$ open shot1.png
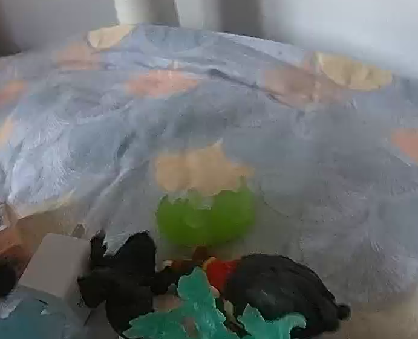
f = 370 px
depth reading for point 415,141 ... 8 inches
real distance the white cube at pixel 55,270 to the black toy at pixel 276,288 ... 3 inches
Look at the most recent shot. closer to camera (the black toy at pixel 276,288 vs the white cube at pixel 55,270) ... the black toy
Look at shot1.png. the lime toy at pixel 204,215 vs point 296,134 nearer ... the lime toy at pixel 204,215
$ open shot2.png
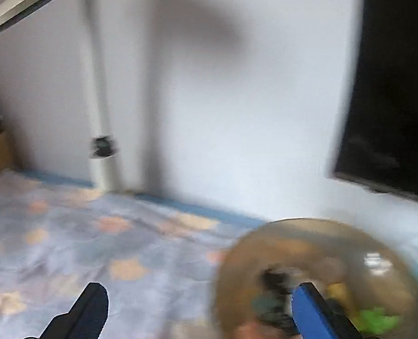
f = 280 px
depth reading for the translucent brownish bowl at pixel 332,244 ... 15 inches
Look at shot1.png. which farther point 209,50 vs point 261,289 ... point 209,50
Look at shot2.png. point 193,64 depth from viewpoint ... 16 inches
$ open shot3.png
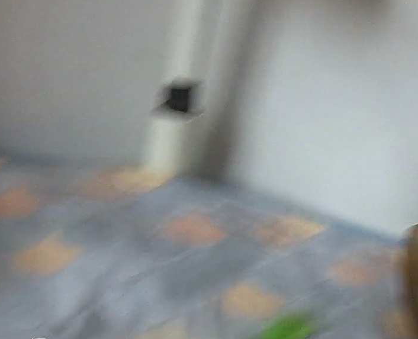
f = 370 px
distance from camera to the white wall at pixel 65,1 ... 15 inches
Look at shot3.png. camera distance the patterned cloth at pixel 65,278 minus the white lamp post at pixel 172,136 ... -3 inches
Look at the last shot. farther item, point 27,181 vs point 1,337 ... point 27,181
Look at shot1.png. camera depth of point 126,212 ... 7 inches
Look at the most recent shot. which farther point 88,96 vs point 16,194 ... point 88,96
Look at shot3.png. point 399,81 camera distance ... 16 inches
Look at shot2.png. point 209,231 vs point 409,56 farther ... point 209,231
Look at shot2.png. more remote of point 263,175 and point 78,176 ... point 78,176
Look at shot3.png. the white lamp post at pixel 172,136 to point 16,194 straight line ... 7 inches
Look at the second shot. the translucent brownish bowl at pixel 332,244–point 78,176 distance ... 21 inches
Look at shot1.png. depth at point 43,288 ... 5 inches
